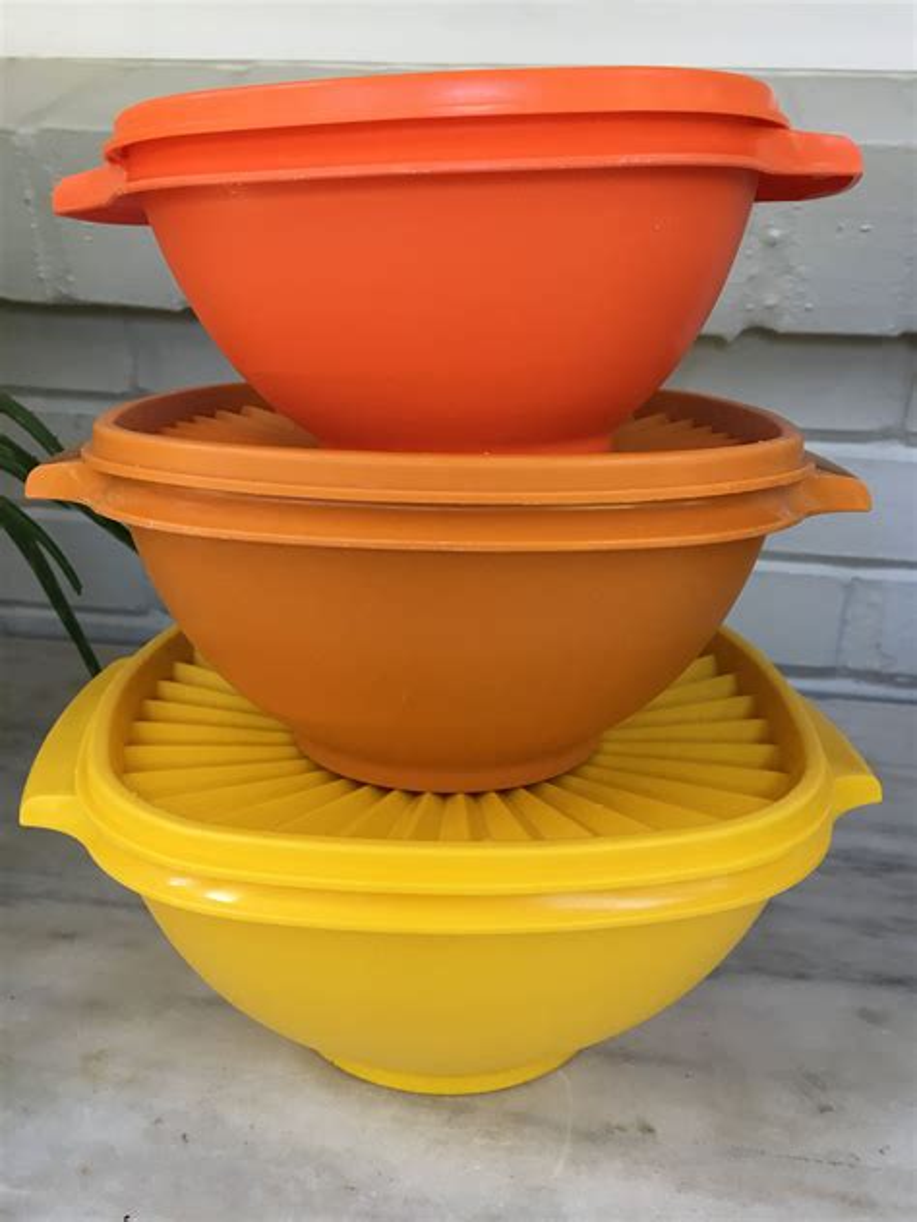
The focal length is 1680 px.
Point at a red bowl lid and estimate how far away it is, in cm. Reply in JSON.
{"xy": [449, 97], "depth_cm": 40.9}
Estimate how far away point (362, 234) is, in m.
0.434
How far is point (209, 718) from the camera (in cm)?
56.8
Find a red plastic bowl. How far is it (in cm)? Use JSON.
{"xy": [455, 236], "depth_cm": 43.1}
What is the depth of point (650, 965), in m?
0.466
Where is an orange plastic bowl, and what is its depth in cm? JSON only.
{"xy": [445, 573], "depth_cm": 44.3}
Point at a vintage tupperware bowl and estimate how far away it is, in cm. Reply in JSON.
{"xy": [451, 871], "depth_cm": 44.4}
